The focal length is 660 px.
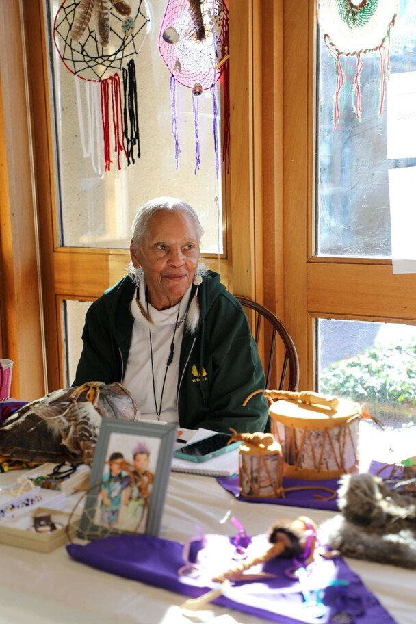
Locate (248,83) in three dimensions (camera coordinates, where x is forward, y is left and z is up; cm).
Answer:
(236, -15, 82)

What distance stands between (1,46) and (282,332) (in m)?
1.77

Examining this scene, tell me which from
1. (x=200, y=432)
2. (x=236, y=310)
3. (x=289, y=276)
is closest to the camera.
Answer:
(x=200, y=432)

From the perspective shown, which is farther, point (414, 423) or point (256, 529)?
point (414, 423)

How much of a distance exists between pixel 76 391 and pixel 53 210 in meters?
1.72

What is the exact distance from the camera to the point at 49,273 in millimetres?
3113

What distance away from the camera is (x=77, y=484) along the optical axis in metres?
1.33

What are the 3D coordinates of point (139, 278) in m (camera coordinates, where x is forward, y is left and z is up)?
(2.19, 0.23, 0.11)

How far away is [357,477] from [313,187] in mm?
1520

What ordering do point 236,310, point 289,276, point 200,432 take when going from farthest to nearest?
point 289,276
point 236,310
point 200,432

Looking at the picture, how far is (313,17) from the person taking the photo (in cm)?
231

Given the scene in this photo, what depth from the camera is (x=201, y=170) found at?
260 cm

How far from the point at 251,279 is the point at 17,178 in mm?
1253

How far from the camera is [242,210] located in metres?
2.45

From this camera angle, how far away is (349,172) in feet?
7.66

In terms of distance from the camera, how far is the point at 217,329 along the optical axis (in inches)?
79.7

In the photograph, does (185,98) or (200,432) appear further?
(185,98)

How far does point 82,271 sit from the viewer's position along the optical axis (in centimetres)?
300

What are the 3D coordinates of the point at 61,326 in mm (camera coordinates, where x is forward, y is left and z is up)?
(3141, 697, -70)

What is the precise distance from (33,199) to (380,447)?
1888 mm

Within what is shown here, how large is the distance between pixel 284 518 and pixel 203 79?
185 cm

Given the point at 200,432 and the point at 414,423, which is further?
the point at 414,423

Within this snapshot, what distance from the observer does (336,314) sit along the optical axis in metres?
2.43
